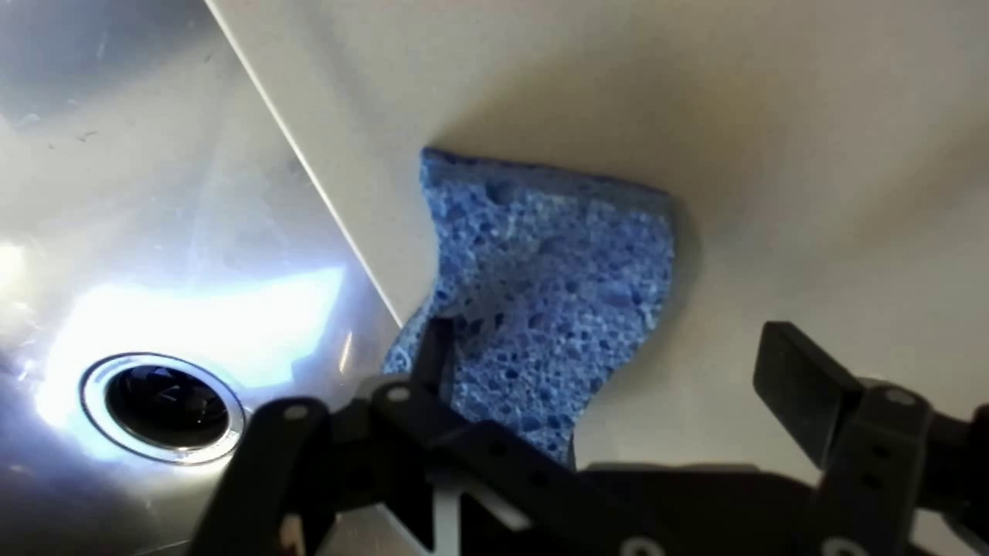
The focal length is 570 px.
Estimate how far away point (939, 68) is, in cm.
14.1
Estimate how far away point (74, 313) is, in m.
0.379
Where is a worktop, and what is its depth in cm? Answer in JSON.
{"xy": [834, 193], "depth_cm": 15.8}
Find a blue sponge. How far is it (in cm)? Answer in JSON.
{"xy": [572, 301], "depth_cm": 15.9}
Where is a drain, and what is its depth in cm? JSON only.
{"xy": [232, 421], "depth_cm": 44.3}
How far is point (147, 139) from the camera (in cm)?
31.2
